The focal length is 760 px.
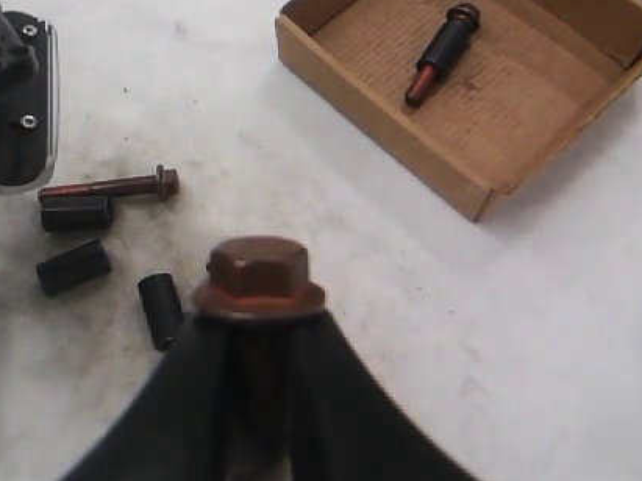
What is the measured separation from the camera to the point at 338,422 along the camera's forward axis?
87 mm

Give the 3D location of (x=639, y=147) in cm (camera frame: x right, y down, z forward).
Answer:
(17.6, -5.3, 44.2)

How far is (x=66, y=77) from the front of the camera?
43.6cm

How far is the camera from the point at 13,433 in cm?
35.9

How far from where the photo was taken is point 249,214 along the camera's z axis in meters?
0.410

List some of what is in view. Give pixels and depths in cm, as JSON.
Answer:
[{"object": "rusty bolt", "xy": [258, 280], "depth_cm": 11.2}]

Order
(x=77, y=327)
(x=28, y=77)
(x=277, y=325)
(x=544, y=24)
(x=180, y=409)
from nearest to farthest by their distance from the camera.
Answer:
(x=180, y=409)
(x=277, y=325)
(x=28, y=77)
(x=77, y=327)
(x=544, y=24)

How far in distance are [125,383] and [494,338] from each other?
0.180 meters

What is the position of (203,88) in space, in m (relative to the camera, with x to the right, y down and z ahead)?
(-0.068, -0.089, 0.439)

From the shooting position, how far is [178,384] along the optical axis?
3.65 inches

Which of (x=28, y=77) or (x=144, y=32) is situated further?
(x=144, y=32)

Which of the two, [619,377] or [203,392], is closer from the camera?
[203,392]

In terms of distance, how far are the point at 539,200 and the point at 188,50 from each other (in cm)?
21.8

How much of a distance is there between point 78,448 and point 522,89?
0.306 m

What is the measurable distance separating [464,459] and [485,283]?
0.284 feet

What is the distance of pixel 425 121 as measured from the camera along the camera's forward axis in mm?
439

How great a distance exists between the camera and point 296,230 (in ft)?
1.340

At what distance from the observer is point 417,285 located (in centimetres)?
40.2
